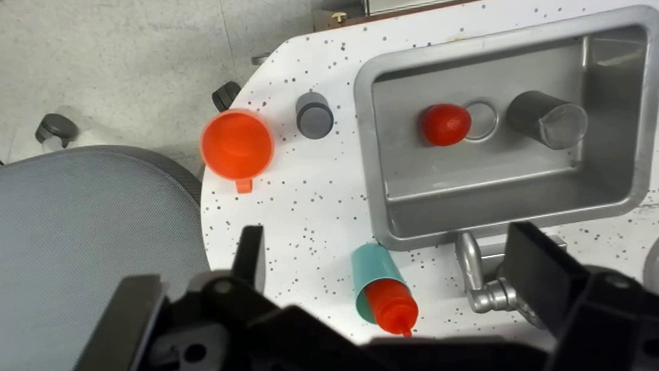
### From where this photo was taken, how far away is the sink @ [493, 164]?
Roughly 47 centimeters.

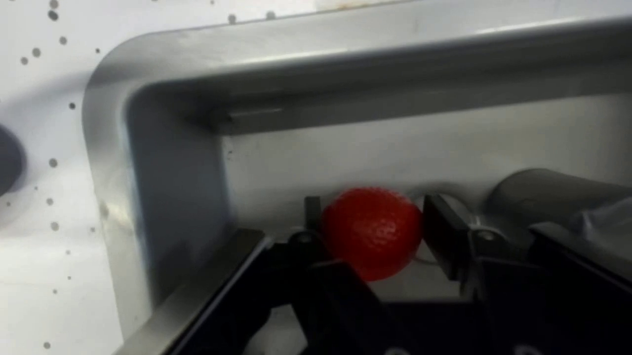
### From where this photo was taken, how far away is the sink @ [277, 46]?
Roughly 11 centimeters.

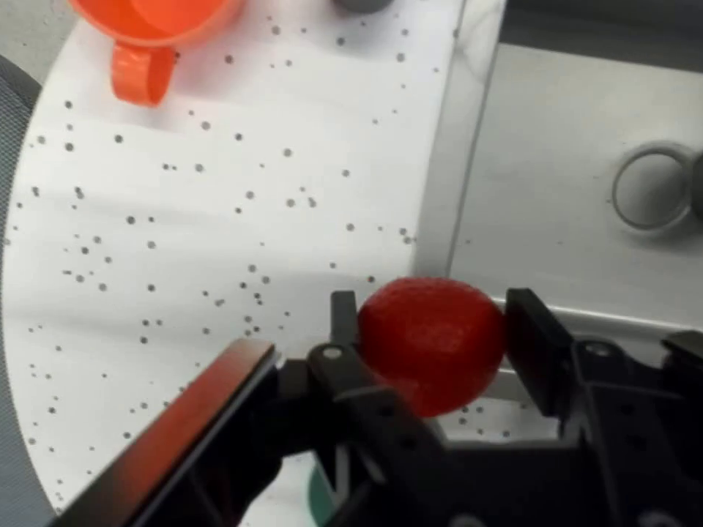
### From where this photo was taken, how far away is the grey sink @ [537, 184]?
Roughly 27 centimeters.

